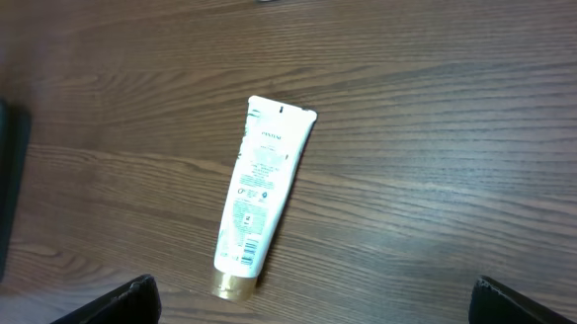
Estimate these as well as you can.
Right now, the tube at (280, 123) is 272 mm from the gripper tips.
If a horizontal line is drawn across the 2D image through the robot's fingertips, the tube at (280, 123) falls above it.
